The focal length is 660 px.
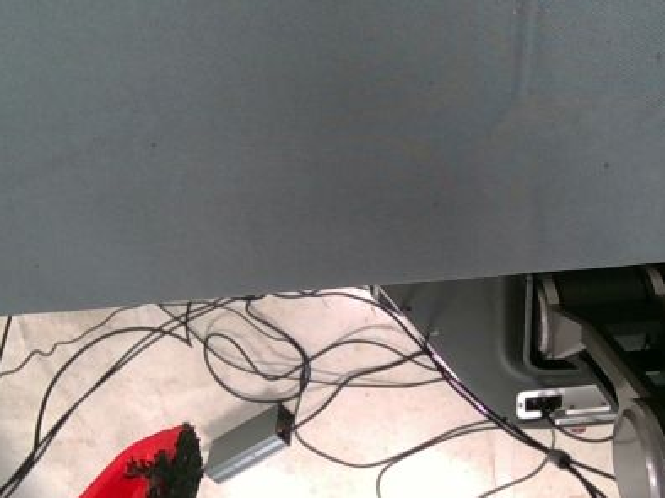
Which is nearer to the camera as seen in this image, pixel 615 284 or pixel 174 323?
pixel 615 284

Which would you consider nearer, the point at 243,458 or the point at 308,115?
the point at 308,115

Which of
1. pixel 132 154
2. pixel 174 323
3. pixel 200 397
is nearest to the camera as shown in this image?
pixel 132 154

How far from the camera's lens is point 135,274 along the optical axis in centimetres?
25.9

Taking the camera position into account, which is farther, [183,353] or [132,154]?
[183,353]

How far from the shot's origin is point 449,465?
58.29 inches

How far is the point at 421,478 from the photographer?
1.50m

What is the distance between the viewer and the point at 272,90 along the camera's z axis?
0.731 feet

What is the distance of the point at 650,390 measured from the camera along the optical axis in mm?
571

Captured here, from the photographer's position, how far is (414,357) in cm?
133.1

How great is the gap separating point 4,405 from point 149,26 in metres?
1.40

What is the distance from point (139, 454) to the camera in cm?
8.3

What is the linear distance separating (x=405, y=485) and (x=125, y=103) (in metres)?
1.45

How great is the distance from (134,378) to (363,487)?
58.7cm

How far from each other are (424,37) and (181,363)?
1237 millimetres

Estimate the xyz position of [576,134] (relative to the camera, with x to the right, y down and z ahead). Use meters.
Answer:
(0.085, -0.040, 0.225)

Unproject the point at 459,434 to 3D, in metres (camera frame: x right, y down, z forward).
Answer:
(0.286, 0.418, 1.431)

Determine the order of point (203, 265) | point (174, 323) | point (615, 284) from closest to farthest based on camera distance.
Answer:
1. point (203, 265)
2. point (615, 284)
3. point (174, 323)

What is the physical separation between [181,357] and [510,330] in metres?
0.71

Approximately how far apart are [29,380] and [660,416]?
1237 mm

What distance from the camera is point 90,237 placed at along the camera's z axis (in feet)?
0.82

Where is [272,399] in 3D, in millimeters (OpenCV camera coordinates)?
(-127, 322, 1399)

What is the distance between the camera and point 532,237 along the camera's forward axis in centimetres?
24.5
